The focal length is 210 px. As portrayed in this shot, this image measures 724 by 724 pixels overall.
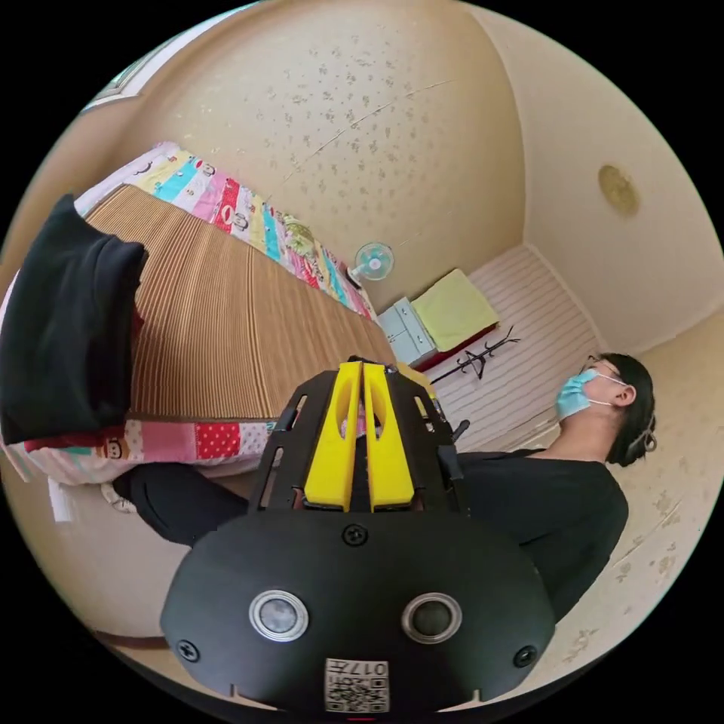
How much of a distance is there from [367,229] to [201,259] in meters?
2.540

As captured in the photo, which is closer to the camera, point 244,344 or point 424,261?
point 244,344

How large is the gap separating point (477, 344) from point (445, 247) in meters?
1.996

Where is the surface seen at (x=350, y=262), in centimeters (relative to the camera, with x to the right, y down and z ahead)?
(-25.3, -170.9, 310.2)

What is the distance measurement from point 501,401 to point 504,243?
346.2 cm

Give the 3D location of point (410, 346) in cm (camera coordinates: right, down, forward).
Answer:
(86.4, -46.5, 407.1)

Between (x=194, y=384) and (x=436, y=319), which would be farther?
(x=436, y=319)

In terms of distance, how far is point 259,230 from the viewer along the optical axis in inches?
57.23

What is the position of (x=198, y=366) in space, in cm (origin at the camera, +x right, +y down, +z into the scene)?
(-60.4, -1.3, 62.6)

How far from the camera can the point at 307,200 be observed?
2014 millimetres

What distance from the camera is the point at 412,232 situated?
2956 mm

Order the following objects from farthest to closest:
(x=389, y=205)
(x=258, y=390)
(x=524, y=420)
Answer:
(x=524, y=420) > (x=389, y=205) > (x=258, y=390)

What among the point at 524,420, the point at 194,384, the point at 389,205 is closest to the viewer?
the point at 194,384

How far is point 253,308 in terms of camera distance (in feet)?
3.362

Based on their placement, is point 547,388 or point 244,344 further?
point 547,388

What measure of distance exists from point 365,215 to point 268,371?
8.772 feet

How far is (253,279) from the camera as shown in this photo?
113.6cm

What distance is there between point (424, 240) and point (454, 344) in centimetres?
200.0

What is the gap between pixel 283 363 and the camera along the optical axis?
103.0cm

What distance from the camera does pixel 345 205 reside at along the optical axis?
225.6 cm

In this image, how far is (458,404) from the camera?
4.091 meters

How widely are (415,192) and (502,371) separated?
3.508 meters

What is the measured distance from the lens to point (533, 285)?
11.507 ft
